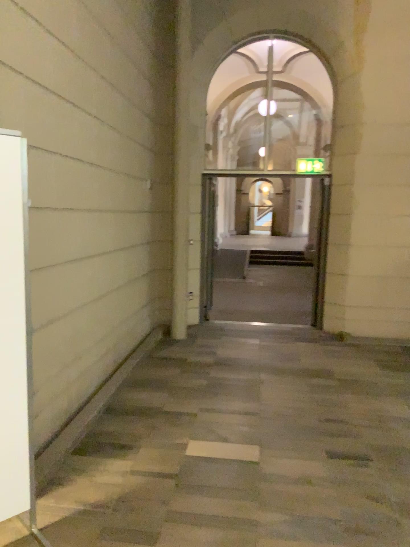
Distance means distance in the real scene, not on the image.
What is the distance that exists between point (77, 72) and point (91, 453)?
2662 mm

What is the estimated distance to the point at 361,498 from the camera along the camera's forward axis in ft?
8.48

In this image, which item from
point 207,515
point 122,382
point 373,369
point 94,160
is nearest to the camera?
point 207,515

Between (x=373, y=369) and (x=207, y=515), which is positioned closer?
(x=207, y=515)

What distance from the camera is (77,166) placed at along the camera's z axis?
339 centimetres

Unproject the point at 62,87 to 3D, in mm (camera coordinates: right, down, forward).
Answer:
(-964, -1219, 3064)

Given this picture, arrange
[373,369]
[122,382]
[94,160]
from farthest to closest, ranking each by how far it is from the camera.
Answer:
[373,369] → [122,382] → [94,160]

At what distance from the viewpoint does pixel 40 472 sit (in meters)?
2.68

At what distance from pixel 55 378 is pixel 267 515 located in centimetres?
167

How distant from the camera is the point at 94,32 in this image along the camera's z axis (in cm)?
360

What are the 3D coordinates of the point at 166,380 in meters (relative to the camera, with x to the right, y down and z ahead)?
(-0.36, 1.07, 4.30)

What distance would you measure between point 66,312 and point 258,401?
1777mm

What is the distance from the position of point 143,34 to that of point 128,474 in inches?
172

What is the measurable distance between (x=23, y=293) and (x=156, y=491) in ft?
4.59

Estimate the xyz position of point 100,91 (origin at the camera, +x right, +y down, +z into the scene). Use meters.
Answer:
(-0.87, -1.46, 3.77)

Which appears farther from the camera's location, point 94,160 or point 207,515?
point 94,160

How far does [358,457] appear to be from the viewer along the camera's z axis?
301 cm

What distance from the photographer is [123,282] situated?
474 centimetres

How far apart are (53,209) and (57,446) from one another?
5.09 ft

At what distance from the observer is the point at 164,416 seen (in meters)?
3.55

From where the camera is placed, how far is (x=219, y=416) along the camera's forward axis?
357cm

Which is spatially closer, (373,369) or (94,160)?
(94,160)

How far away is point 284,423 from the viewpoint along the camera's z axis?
11.4 ft
